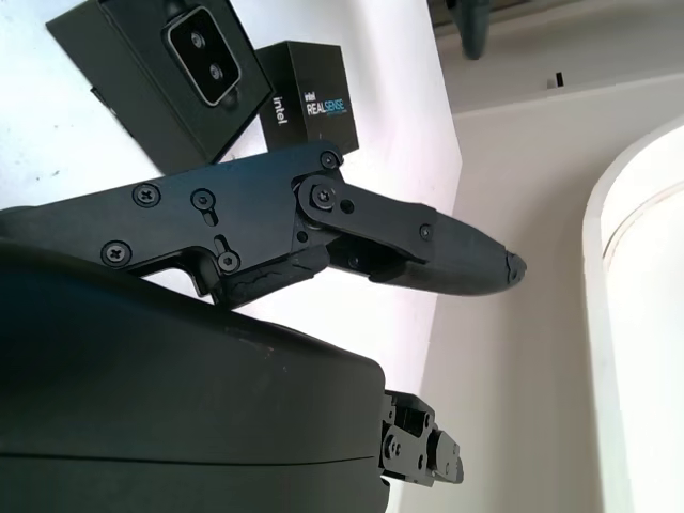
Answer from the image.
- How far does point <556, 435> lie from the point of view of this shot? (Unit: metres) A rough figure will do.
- 0.52 metres
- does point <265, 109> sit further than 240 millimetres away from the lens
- Yes
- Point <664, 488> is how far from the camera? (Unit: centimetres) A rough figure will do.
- 46 centimetres
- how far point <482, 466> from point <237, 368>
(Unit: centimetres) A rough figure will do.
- 55 centimetres
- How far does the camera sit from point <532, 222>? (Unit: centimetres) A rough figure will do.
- 75 centimetres
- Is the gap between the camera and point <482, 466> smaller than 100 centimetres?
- Yes
